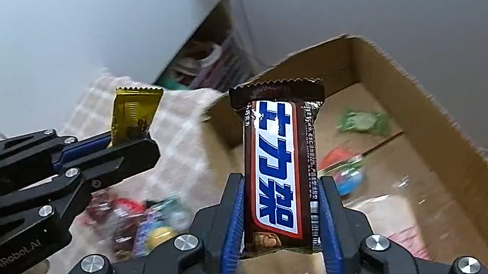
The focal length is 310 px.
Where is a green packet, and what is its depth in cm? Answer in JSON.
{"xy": [363, 121], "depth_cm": 28.0}
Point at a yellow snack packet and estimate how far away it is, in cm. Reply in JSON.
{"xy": [135, 109], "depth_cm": 14.7}
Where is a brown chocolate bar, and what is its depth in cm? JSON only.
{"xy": [279, 169], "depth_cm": 11.1}
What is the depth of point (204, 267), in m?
0.072
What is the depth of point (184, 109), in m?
0.371
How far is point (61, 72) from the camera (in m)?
0.443
